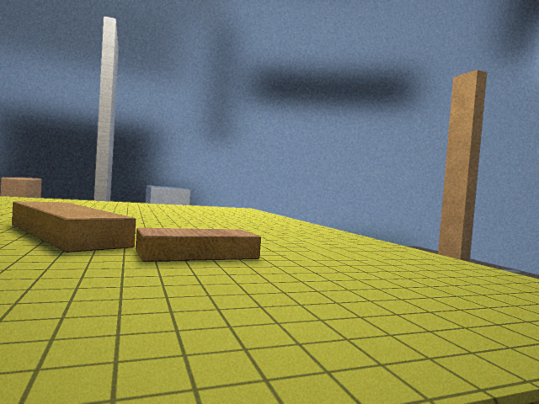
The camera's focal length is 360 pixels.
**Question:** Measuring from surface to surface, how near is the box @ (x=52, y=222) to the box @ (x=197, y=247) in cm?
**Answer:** 0.9 centimeters

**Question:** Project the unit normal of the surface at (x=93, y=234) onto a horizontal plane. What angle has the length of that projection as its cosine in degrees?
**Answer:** 0°

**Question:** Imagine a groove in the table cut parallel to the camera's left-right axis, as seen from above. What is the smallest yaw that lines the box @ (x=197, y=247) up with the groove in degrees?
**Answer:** 26°

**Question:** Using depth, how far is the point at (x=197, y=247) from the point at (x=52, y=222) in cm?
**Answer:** 11.1 centimeters

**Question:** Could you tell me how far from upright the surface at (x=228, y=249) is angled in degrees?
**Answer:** 0°

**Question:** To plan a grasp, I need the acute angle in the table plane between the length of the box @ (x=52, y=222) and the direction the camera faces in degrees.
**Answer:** 46°

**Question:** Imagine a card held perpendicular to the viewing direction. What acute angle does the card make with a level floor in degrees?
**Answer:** 88°

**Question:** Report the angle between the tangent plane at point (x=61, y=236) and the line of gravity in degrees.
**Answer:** 0°

